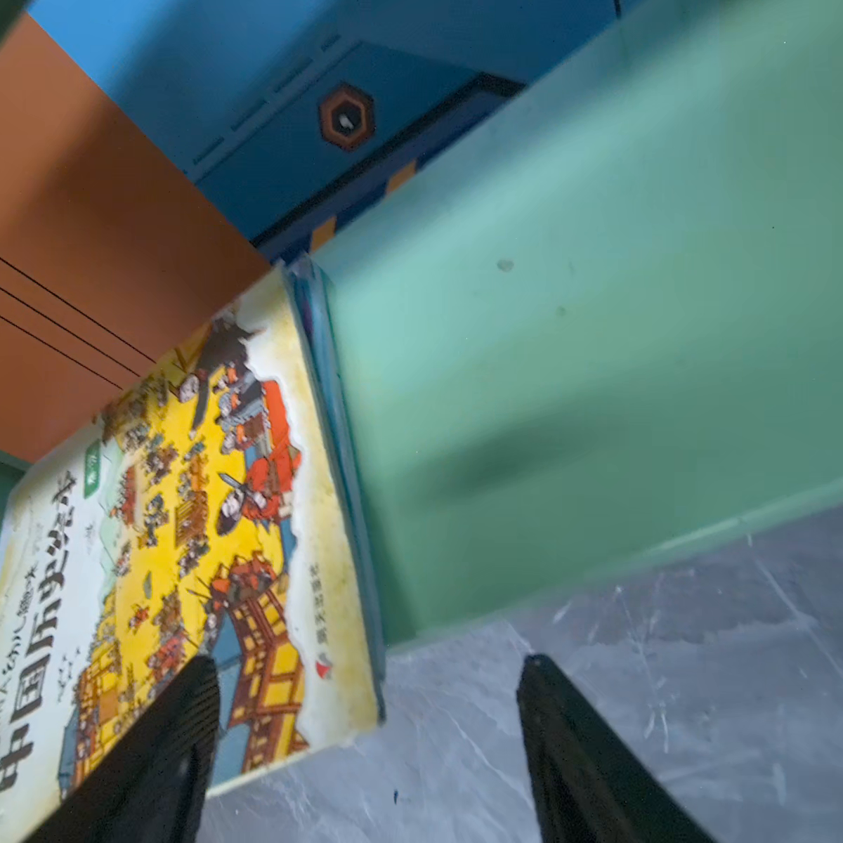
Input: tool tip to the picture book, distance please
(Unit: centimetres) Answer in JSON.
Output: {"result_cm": 12.5}
